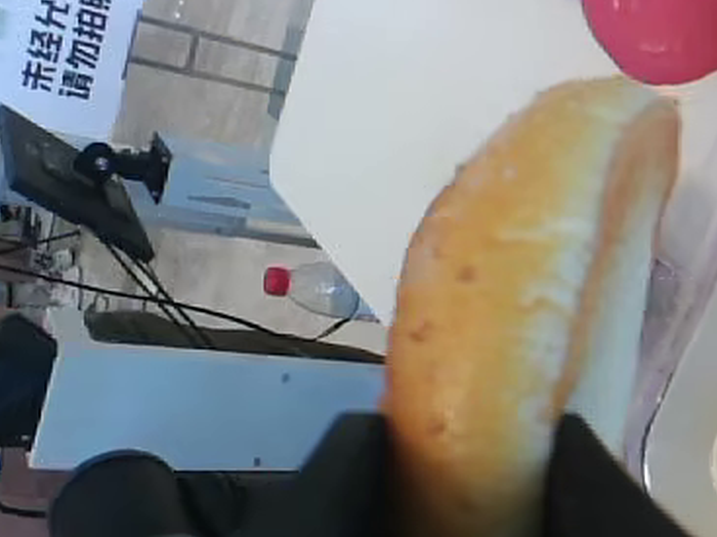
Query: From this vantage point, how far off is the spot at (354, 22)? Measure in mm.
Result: roughly 640 mm
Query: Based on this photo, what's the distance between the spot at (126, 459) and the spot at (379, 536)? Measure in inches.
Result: roughly 15.6 in
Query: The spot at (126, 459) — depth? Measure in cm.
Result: roughly 48.2 cm
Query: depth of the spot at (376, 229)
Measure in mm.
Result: roughly 583 mm
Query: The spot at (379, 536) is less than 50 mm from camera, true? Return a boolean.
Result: false
